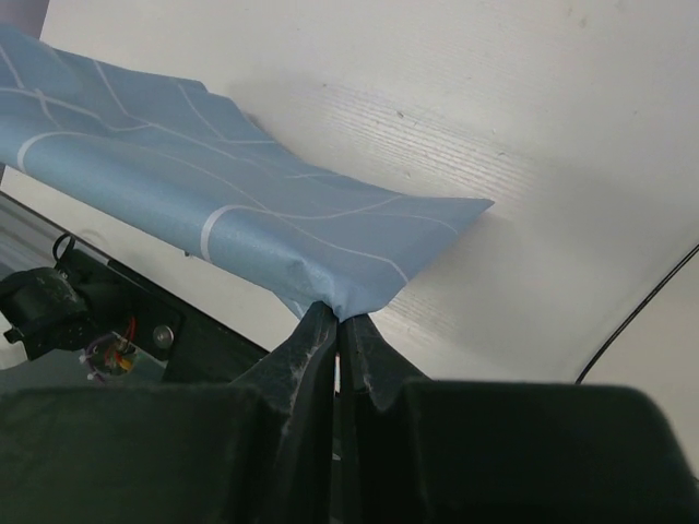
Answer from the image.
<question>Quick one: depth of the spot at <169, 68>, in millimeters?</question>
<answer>515 mm</answer>
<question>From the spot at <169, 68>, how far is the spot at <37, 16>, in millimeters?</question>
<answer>235 mm</answer>
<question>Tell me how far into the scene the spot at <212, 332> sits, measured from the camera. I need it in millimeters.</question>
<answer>523 mm</answer>
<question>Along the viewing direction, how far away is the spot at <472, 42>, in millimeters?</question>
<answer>413 mm</answer>
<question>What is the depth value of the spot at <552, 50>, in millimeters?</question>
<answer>393 mm</answer>
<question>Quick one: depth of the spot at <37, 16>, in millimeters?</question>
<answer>577 mm</answer>
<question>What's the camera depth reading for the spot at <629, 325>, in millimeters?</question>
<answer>389 mm</answer>
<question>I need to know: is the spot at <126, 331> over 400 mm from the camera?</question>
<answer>Yes</answer>
